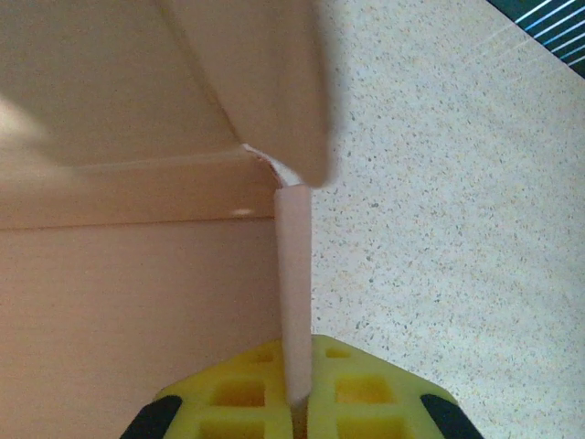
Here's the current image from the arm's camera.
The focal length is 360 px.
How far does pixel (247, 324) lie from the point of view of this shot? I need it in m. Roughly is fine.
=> 0.15 meters
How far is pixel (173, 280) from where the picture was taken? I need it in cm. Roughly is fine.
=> 15 centimeters
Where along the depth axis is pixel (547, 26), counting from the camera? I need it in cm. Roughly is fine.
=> 42 centimeters
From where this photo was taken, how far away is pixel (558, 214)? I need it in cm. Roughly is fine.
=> 42 centimeters
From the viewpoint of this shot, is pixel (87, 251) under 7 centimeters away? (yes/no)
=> No
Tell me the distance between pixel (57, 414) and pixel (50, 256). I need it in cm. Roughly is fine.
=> 7 centimeters
